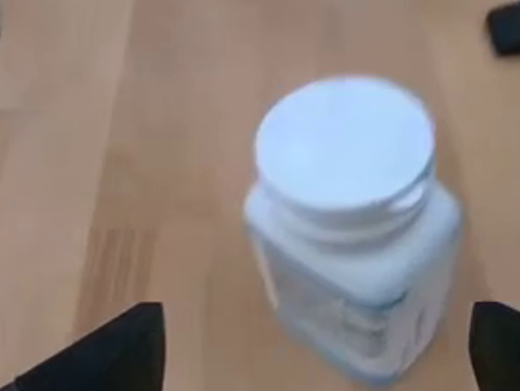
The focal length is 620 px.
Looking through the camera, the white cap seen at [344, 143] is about 13.1 centimetres away.
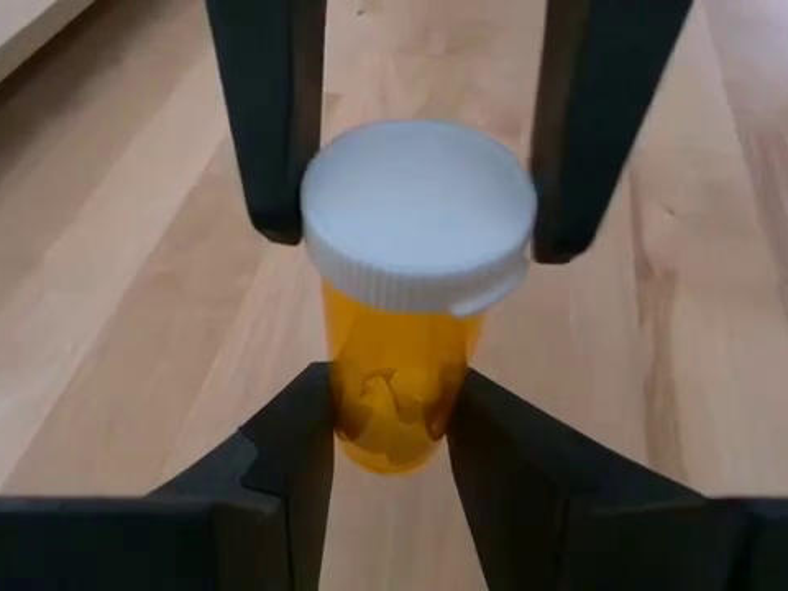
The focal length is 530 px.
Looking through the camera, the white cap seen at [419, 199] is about 5.7 centimetres away.
